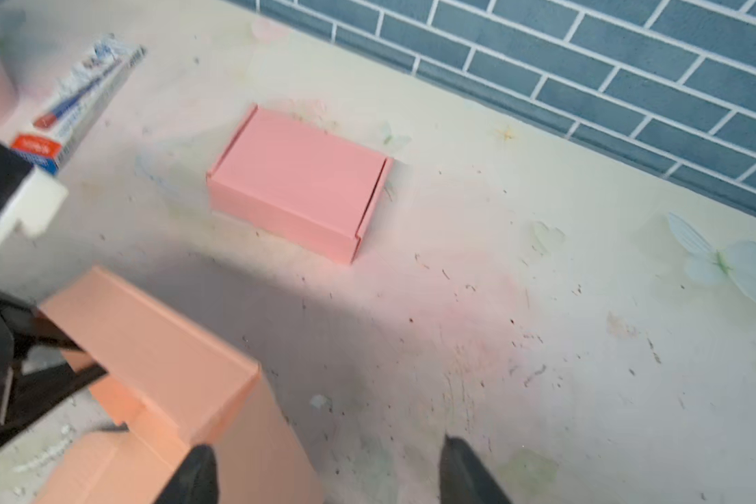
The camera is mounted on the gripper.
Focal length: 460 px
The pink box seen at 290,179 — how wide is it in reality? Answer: roughly 15.1 cm
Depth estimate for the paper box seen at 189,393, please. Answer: It's 18.6 cm away.
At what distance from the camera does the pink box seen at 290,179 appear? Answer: 43.5 cm, roughly.
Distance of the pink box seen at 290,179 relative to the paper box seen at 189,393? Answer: My estimate is 26.6 cm.
